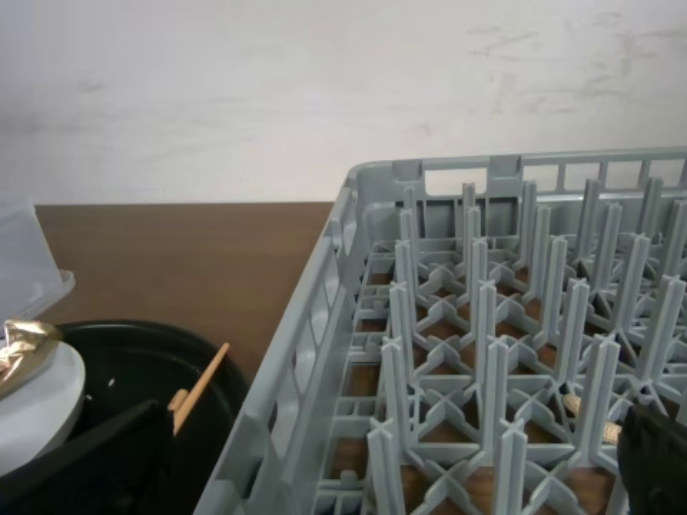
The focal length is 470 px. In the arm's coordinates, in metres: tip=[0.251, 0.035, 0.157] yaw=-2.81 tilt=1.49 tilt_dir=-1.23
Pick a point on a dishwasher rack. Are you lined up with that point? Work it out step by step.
Dishwasher rack: at (541, 356)
Going straight down, the gripper lands: below the picture
Offset right in the picture ≈ 0.094 m
Offset up in the picture ≈ 0.193 m
Picture right, in the arm's axes = (cos(yaw), sin(yaw)) = (cos(-2.81), sin(-2.81)) = (-0.946, -0.326)
Picture up, in the arm's axes = (-sin(yaw), cos(yaw)) = (0.326, -0.946)
Move = offset right * picture right + offset up * picture up = 0.094 * (-0.946, -0.326) + 0.193 * (0.326, -0.946) = (-0.026, -0.213) m
New position = tip + move = (0.251, 0.035) + (-0.026, -0.213) = (0.225, -0.178) m
Distance to move = sqrt((-0.026)^2 + (-0.213)^2) = 0.215 m
Lined up (within 0.02 m)? 0.215 >= 0.02, so no
